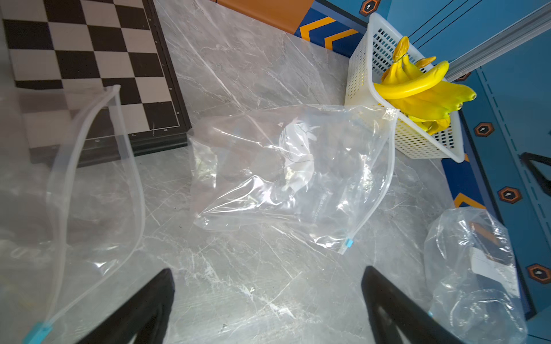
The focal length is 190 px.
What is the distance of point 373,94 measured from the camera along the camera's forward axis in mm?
379

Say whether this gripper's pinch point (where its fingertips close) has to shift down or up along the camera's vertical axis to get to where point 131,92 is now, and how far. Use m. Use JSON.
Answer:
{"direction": "up", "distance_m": 0.141}

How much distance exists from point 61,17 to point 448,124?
0.75 meters

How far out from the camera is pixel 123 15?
10.47 inches

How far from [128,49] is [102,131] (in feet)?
0.38

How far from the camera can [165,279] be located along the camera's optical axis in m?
0.09

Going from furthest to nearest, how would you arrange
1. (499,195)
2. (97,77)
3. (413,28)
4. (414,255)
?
(499,195), (413,28), (414,255), (97,77)

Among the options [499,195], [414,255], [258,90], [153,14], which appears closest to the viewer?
[153,14]

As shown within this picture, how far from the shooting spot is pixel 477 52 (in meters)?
0.62

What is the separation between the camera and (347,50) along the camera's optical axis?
1.913ft

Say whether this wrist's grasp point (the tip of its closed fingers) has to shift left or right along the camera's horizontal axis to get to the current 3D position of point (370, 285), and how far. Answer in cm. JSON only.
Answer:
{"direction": "right", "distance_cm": 4.7}

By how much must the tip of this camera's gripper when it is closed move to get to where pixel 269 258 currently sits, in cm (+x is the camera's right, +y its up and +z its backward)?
(-0.1, -8.3, -21.3)

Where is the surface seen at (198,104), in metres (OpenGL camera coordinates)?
(-0.119, 0.101, -0.323)

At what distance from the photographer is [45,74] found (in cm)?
21.1

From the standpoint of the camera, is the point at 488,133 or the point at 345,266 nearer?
the point at 345,266

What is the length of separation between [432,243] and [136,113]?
63.6cm

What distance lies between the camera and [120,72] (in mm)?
246

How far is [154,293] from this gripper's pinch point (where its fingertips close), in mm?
50

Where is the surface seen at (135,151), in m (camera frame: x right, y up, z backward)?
(-0.172, 0.021, -0.249)

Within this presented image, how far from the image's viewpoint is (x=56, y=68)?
21.7 centimetres

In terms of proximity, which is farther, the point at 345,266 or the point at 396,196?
the point at 396,196

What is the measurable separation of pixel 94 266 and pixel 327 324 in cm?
34.4

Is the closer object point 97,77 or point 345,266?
point 97,77

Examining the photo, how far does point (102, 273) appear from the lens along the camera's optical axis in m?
0.22

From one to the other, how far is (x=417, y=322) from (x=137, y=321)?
96mm

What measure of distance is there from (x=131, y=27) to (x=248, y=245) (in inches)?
13.22

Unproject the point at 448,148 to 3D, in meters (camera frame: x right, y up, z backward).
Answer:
(0.474, 0.051, -0.511)
